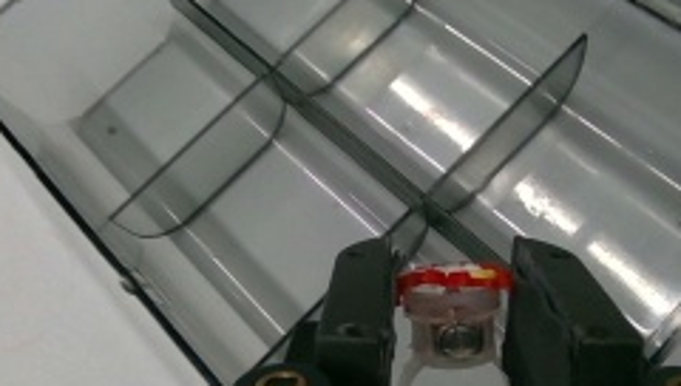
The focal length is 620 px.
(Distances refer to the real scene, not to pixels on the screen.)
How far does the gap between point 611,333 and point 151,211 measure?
0.495 feet

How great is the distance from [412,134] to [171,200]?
0.073 meters

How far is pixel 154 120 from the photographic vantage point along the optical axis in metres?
0.208

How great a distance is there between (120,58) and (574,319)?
18.3 cm

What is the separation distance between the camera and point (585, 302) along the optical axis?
75 mm

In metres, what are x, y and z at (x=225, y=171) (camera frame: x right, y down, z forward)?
(-0.034, -0.006, 0.189)

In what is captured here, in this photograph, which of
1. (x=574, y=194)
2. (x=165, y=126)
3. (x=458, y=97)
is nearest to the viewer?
(x=574, y=194)

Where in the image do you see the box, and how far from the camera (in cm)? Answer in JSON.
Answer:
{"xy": [46, 86], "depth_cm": 20.2}

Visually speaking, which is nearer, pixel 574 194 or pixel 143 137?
pixel 574 194

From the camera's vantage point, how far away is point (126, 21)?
0.676 feet

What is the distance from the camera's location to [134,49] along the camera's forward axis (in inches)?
8.45

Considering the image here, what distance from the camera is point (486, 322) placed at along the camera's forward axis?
0.283 ft

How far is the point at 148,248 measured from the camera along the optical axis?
0.621 ft

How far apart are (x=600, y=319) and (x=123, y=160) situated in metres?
0.170

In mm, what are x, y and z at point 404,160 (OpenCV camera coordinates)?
(19, -9, 179)

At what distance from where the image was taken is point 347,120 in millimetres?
189

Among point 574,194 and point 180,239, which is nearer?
point 574,194

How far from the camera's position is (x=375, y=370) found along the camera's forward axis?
71 millimetres
